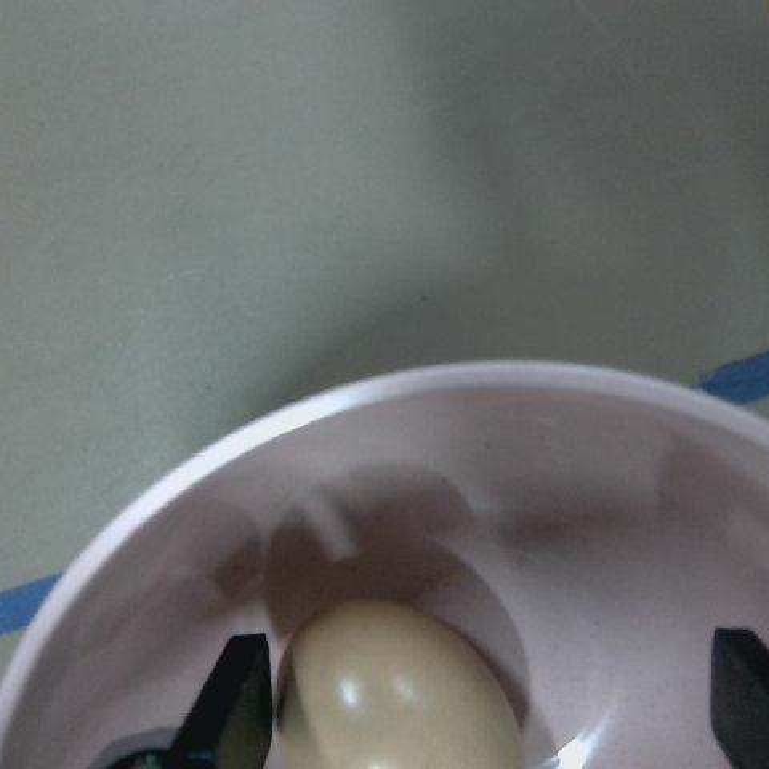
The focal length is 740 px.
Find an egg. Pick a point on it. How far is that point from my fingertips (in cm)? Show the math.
Where the fingertips would meet: at (484, 653), depth ~ 16.0 cm
Egg: at (401, 688), depth ~ 13.9 cm
Ahead = object depth - fingertip depth = 13.9 - 16.0 = -2.1 cm
Right of the fingertips ~ -1.7 cm
Down from the fingertips ~ -0.1 cm
Total distance = sqrt(ahead**2 + right**2 + down**2) = sqrt((-2.1)**2 + (-1.7)**2 + (-0.1)**2) = 2.7 cm
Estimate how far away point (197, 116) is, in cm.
15.9
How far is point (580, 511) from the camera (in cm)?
16.3
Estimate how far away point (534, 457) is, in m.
0.16
